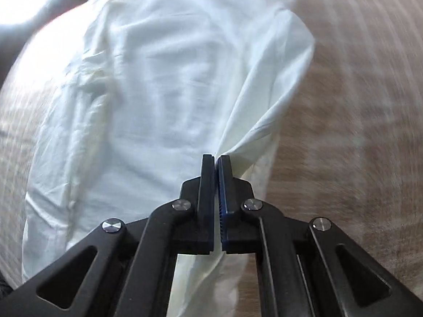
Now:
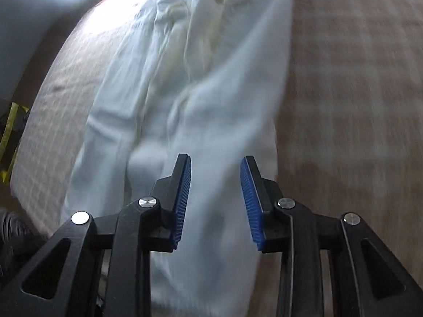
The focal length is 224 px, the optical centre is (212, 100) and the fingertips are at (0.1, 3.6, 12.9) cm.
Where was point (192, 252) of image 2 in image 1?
out of view
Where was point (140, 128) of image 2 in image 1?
[71, 217]
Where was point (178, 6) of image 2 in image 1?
[100, 75]
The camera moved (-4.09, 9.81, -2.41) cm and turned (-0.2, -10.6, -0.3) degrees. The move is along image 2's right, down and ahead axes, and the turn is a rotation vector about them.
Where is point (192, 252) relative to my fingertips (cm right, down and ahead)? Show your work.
Match in image 1: out of view, so can't triangulate
Depth ≈ 13.3 cm
Right of the camera ≈ -1.4 cm
Down from the camera ≈ 10.9 cm
Offset = (right, down, depth) - fingertips = (-1.4, 10.9, 13.3) - (0.1, 3.6, 12.9) = (-1.5, 7.3, 0.4) cm
If I closed now, would that point be between the fingertips? no
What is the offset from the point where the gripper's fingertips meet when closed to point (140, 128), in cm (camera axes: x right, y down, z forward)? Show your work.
Match in image 1: (71, 217)
Lens distortion: too large to triangulate
Depth ≈ 23.0 cm
Right of the camera ≈ -7.8 cm
Down from the camera ≈ 3.0 cm
Offset = (right, down, depth) - fingertips = (-7.8, 3.0, 23.0) - (0.1, 3.6, 12.9) = (-7.9, -0.6, 10.1) cm
If I closed now, would that point be between the fingertips? no
